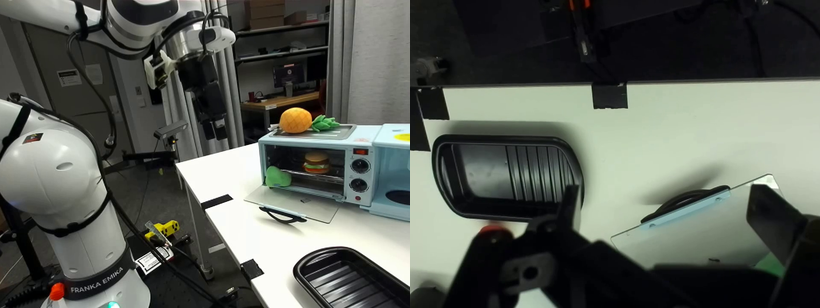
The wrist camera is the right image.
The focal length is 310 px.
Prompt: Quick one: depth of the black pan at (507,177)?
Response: Around 53.2 centimetres.

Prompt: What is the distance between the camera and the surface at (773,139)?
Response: Around 42.8 centimetres.

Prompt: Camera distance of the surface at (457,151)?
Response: Around 52.7 centimetres.

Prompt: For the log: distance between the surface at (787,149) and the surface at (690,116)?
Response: Around 13.6 centimetres.

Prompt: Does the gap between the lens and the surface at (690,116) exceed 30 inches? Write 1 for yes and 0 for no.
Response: 0

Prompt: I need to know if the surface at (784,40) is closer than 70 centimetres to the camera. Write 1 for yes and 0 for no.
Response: 0

